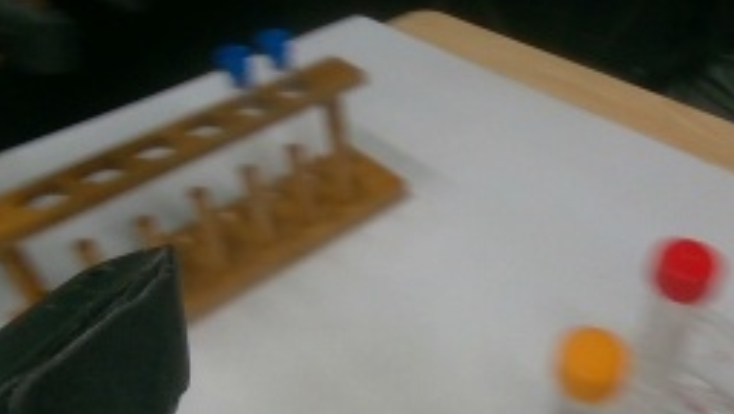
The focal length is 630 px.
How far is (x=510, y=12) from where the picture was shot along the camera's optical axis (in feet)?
5.365

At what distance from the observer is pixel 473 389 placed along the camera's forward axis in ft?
1.008

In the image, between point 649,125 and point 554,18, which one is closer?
point 649,125

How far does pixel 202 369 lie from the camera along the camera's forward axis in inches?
13.26

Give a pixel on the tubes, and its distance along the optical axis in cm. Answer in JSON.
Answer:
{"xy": [594, 363], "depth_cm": 17.1}

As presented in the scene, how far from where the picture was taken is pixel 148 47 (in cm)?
108.8

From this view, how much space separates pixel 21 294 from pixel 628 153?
39.8 centimetres

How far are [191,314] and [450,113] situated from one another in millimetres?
269

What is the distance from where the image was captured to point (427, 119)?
51.2cm

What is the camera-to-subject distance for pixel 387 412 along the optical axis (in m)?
0.303

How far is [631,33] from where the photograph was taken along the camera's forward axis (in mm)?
1508

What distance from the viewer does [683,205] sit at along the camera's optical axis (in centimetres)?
39.9

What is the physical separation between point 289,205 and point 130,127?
0.204 metres

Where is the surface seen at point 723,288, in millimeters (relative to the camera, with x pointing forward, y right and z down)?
(340, 205, 47)

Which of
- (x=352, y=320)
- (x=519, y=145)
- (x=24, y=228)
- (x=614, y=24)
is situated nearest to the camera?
(x=24, y=228)

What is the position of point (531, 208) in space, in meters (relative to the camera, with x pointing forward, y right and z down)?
(0.413, 0.111, 0.001)

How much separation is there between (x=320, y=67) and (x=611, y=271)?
0.729 feet

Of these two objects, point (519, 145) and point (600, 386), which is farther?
point (519, 145)
